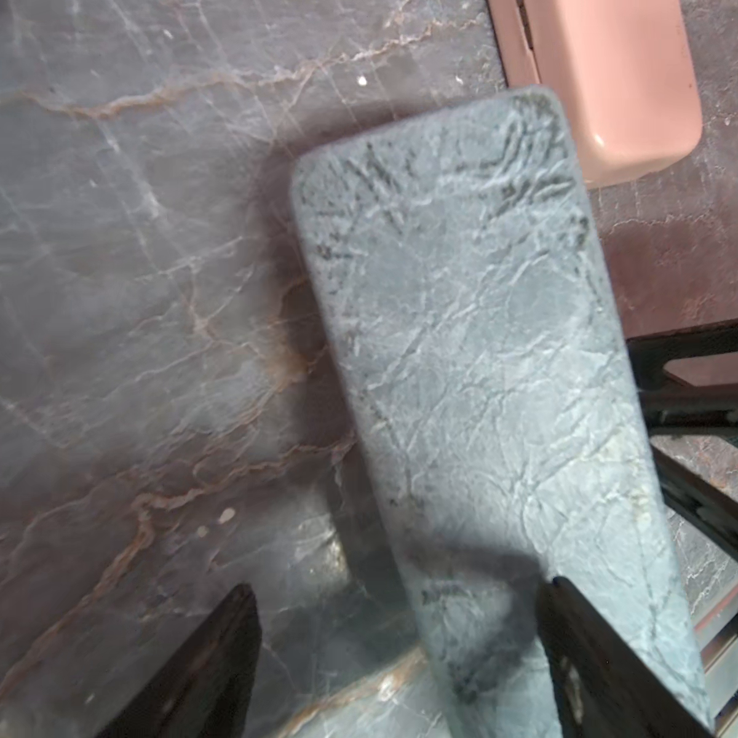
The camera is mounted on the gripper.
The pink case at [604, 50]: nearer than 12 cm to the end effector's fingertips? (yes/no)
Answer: no
